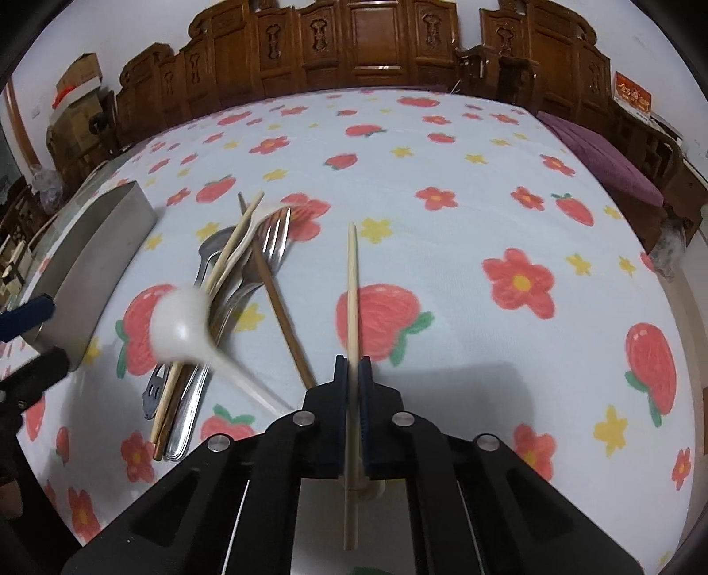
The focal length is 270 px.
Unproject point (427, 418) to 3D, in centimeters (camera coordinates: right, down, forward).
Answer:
(3.5, 5.6, 11.6)

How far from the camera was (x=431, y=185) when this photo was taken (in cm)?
22.0

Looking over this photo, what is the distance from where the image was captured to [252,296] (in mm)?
166

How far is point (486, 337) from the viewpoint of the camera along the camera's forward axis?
0.136 m

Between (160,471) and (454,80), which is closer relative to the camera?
(160,471)

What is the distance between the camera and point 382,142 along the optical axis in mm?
280

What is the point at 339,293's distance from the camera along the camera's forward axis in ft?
0.530

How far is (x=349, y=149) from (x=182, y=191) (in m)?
0.214

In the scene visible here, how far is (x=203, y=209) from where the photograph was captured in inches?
9.38

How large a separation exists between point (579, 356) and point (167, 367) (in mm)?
247

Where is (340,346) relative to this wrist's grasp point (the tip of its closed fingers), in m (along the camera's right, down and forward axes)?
(-0.008, -0.011, 0.013)

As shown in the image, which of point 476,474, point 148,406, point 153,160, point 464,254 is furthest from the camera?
point 153,160

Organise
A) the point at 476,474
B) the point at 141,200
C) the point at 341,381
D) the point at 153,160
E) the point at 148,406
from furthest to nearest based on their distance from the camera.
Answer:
the point at 153,160, the point at 141,200, the point at 148,406, the point at 341,381, the point at 476,474

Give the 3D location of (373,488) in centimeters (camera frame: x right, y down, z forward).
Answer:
(0.9, 8.4, 9.9)

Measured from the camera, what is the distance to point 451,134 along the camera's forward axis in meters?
0.292

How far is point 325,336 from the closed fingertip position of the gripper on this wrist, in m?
0.028

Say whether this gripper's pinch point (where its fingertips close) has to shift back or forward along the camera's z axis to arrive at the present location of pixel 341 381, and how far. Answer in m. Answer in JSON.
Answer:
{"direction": "back", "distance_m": 0.028}

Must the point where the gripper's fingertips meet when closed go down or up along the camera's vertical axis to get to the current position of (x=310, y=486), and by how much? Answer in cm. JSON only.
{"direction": "down", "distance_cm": 4.9}

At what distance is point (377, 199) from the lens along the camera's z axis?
212 mm

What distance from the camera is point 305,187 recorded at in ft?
0.767

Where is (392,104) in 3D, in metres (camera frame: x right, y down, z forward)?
(0.070, -0.340, 0.385)

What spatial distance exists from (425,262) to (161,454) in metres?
0.199

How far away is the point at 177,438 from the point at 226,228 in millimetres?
165

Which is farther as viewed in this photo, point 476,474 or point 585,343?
point 585,343

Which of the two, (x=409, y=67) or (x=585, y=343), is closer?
(x=585, y=343)

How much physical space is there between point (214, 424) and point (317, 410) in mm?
77

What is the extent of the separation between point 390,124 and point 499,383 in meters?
0.347
